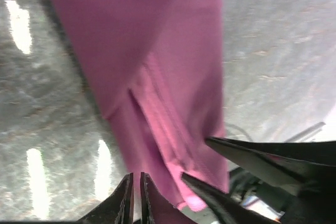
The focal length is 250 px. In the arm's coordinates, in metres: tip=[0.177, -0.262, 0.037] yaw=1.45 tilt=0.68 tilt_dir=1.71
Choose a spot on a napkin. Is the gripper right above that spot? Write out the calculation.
Napkin: pixel (173, 91)
Spot straight below the gripper: (109, 153)
Error right in the image ≈ 0.046 m
Error up in the image ≈ 0.036 m
Image right, in the arm's axes = (cos(yaw), sin(yaw)) = (cos(1.45), sin(1.45)) = (0.121, 0.993)
Image up, in the arm's axes = (-sin(yaw), cos(yaw)) = (-0.993, 0.121)
Move = error right × image right + error up × image up = 0.046 × (0.121, 0.993) + 0.036 × (-0.993, 0.121) = (-0.030, 0.050) m
Goal = tip + move = (0.177, -0.262) + (-0.030, 0.050) = (0.147, -0.212) m
Distance to move = √((-0.030)² + 0.050²) = 0.058 m
Lined up (within 0.02 m)? 0.058 ≥ 0.02, so no
